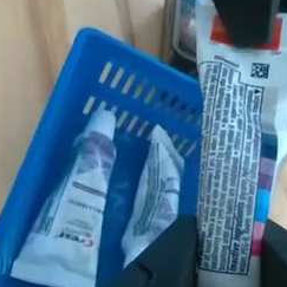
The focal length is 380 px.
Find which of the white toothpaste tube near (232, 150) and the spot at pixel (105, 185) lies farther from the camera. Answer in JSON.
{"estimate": "spot at pixel (105, 185)"}
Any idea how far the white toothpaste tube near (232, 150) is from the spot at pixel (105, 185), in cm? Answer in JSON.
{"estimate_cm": 11.5}
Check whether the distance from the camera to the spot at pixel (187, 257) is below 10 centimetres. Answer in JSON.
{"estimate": true}
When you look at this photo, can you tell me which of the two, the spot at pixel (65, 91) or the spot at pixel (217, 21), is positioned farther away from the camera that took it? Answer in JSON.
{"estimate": "spot at pixel (65, 91)"}
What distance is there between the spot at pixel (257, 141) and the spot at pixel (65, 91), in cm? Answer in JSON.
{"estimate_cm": 10.4}
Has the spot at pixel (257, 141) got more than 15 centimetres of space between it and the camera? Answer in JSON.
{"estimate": false}
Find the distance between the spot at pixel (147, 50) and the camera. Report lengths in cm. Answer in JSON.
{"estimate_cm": 31.4}
